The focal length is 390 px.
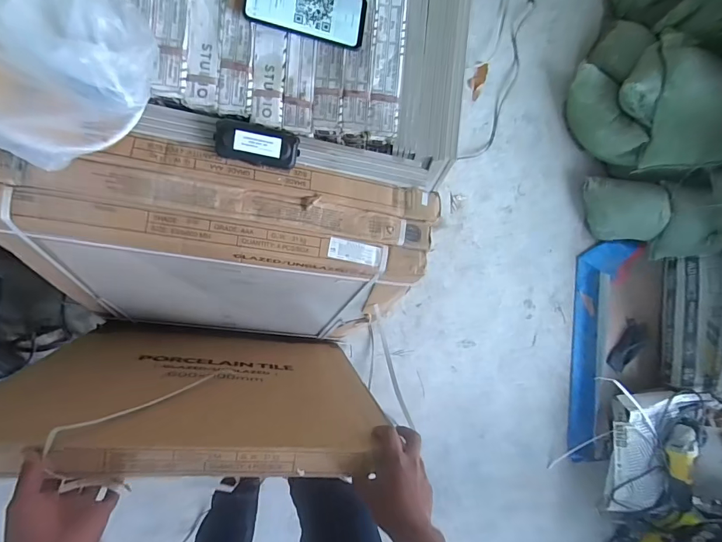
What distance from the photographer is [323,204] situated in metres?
0.572

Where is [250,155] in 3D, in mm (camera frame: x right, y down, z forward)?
(-144, -152, 515)

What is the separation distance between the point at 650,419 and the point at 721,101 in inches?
37.43

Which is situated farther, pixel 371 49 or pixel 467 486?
pixel 467 486

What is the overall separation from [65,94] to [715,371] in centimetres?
176.4

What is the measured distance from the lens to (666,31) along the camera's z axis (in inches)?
48.51

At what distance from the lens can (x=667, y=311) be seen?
1404mm

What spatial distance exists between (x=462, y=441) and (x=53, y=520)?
113.3cm

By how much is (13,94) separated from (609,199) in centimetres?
149.2

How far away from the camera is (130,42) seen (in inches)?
15.82

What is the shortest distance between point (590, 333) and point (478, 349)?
428 mm

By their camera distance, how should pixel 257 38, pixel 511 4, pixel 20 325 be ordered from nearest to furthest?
pixel 257 38 < pixel 20 325 < pixel 511 4

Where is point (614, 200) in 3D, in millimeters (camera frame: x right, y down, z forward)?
(839, -235, 1301)

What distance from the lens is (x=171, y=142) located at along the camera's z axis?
0.518 m

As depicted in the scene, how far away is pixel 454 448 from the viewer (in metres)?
1.285

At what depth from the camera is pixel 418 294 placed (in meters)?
1.207

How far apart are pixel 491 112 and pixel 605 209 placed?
50.6 cm

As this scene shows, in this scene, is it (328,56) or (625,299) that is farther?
(625,299)

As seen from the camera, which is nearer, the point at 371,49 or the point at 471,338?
the point at 371,49

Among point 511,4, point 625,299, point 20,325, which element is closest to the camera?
point 20,325

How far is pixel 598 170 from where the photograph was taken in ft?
4.342

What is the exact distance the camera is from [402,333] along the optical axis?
1201 millimetres

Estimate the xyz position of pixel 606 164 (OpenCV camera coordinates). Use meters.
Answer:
(0.835, -0.362, 1.337)
